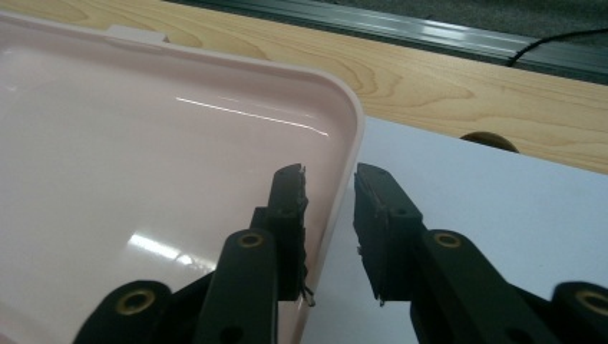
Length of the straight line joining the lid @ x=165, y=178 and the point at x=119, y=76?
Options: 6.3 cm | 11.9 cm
6.3 cm

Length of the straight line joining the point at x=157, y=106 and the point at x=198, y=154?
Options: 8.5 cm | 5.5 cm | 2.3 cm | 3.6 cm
3.6 cm

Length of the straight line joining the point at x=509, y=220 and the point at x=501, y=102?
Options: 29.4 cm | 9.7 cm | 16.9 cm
9.7 cm

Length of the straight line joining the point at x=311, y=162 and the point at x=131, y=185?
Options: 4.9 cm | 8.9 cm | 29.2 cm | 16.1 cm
8.9 cm

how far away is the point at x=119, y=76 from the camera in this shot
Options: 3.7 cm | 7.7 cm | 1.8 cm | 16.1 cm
16.1 cm

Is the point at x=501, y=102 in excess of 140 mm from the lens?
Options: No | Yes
Yes

